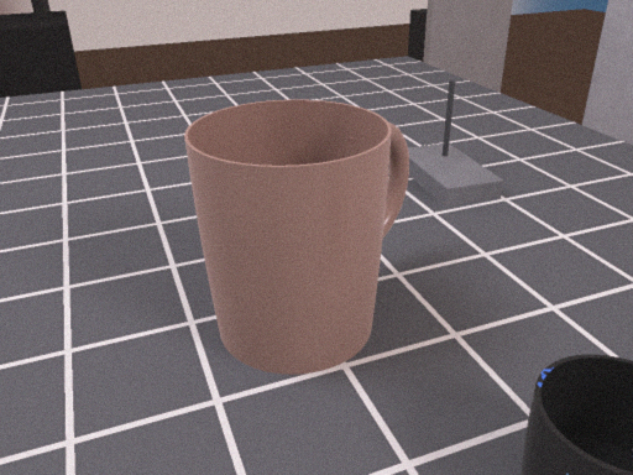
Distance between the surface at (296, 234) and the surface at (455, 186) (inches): 7.6 inches
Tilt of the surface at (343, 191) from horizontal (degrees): 89 deg
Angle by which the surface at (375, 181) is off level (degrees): 89 deg
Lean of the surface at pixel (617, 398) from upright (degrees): 1 deg
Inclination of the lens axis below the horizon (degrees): 29 deg
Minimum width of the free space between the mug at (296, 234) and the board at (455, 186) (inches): 3.0 inches
